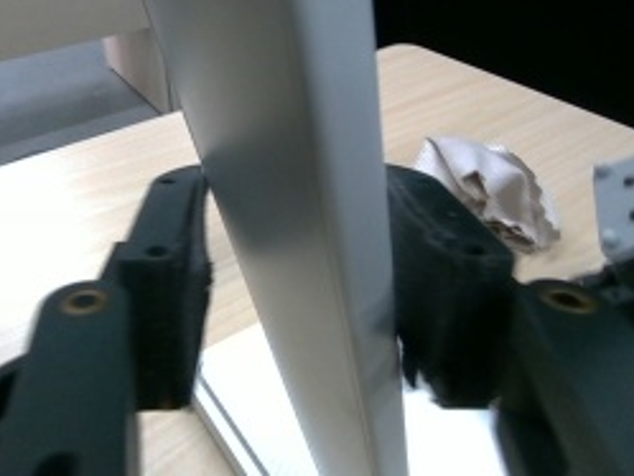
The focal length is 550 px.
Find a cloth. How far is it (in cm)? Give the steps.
Position in the image: (482, 171)
Edge pixels: (438, 138), (557, 239)
Size in pixels = sqrt((557 - 438)^2 + (239 - 138)^2) = 156 px
Real size: about 10.8 cm
Distance = focal length * real size / size in pixels = 550 * 10.8 / 156 = 38.1 cm
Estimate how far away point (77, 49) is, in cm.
253.6
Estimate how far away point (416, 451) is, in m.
0.253
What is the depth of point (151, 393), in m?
0.078
